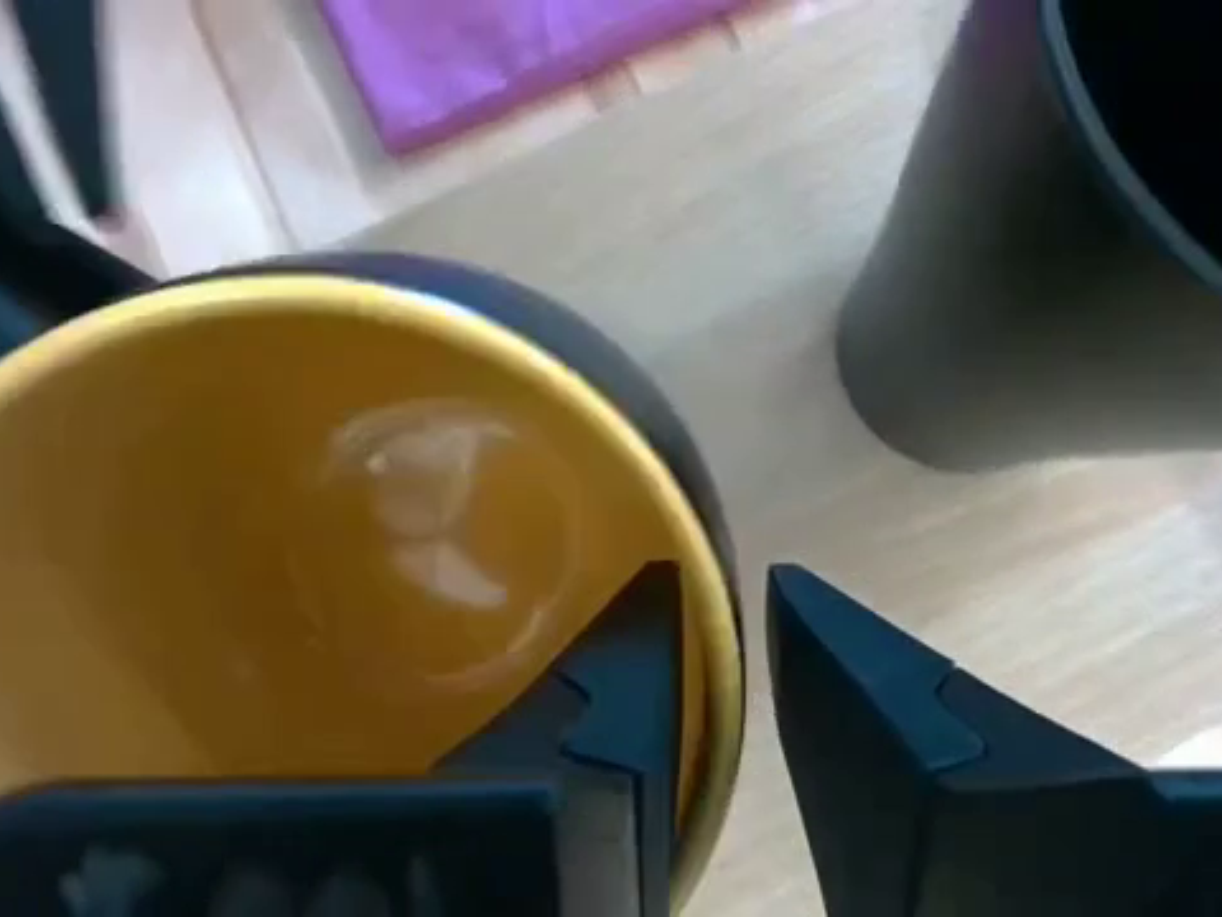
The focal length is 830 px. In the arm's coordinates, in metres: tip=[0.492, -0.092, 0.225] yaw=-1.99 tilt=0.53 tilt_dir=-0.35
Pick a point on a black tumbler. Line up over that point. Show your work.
Black tumbler: pixel (1169, 276)
Going straight down, the gripper lands at: (751, 601)
Gap right in the image ≈ 0.035 m
Gap up in the image ≈ 0.029 m
Image right, in the arm's axes = (cos(yaw), sin(yaw)) = (cos(-1.99), sin(-1.99)) = (-0.407, -0.913)
Image up, in the arm's axes = (-sin(yaw), cos(yaw)) = (0.913, -0.407)
Move = gap right · image right + gap up · image up = 0.035 · (-0.407, -0.913) + 0.029 · (0.913, -0.407) = (0.012, -0.044) m
Goal = tip + move = (0.492, -0.092) + (0.012, -0.044) = (0.504, -0.136) m
Distance to move = √(0.012² + (-0.044)²) = 0.046 m
Already lined up (within 0.02 m)? 0.046 ≥ 0.02, so no
